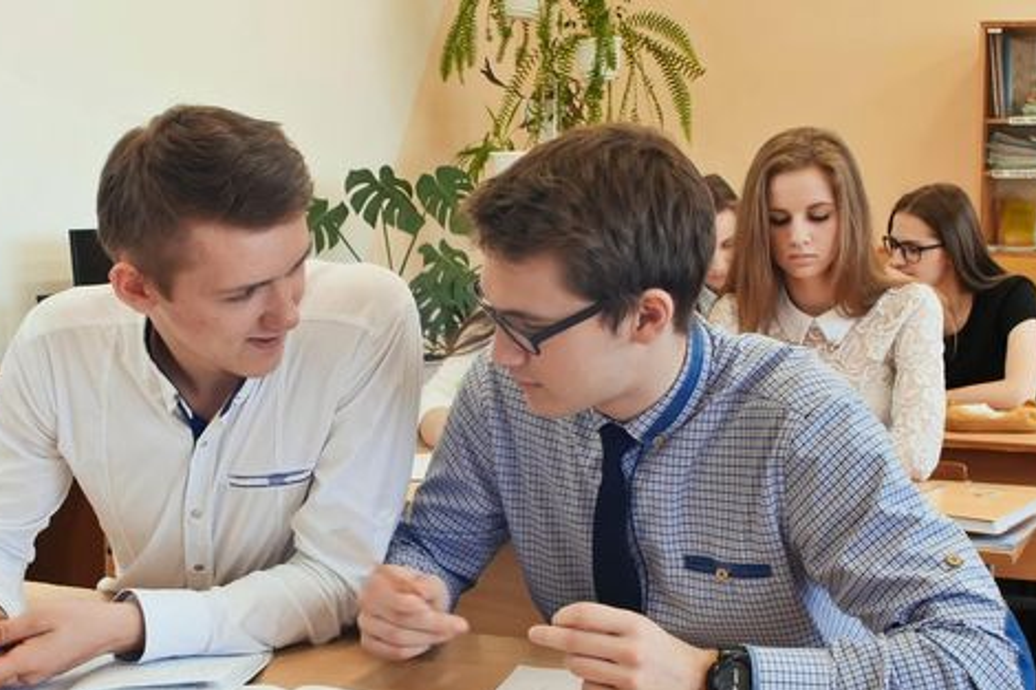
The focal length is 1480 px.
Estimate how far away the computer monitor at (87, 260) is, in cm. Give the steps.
Endpoints: (90, 228), (90, 285)
Actual span ≈ 17.5 cm
Span in pixels = 285 − 228 = 57 px
Distance = focal length × actual span ÷ span in pixels = 1480 × 17.5 ÷ 57 = 454.4 cm
